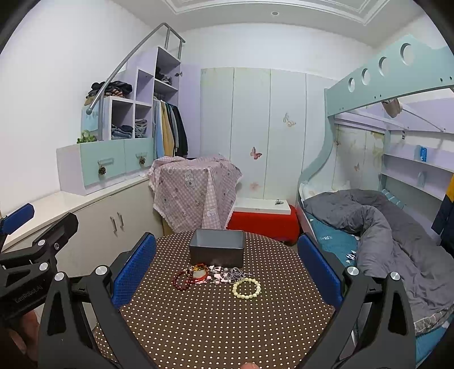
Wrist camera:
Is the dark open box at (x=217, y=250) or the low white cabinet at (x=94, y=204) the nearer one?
the dark open box

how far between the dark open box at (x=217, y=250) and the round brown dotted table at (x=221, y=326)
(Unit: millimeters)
roughly 198 mm

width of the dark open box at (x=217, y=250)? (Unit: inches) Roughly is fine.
roughly 6 in

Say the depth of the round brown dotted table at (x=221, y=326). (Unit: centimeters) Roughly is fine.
roughly 25 cm

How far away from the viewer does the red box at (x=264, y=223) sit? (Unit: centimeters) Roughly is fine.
roughly 161 cm

